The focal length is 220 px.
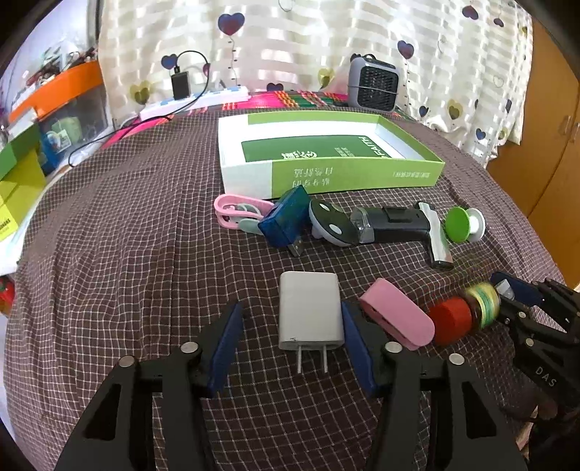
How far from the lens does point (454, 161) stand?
300 millimetres

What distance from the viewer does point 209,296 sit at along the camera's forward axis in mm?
127

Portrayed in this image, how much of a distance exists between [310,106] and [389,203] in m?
0.324

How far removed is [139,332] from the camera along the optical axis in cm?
10.6

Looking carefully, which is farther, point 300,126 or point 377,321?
point 300,126

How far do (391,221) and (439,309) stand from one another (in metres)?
0.074

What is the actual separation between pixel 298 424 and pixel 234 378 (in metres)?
0.041

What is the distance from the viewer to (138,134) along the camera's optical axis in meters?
0.247

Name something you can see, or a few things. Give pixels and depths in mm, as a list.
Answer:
- white charger [309,315]: 107 mm
- checked cloth [127,235]: 154 mm
- green-and-white box [357,175]: 186 mm
- pink case [396,316]: 103 mm

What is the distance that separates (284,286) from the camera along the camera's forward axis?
11.7 cm

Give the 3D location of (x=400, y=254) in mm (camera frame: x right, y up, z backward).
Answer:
(86, -7, -157)

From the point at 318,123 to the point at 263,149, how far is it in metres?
0.099

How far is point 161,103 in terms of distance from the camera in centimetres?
37.3

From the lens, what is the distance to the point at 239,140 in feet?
0.863

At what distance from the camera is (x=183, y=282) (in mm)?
131

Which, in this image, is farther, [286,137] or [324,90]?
[324,90]

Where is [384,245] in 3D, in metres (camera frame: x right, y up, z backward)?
(0.074, 0.000, -0.162)

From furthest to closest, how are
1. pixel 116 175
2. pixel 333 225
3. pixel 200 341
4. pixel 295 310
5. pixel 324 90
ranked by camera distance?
1. pixel 324 90
2. pixel 116 175
3. pixel 333 225
4. pixel 295 310
5. pixel 200 341
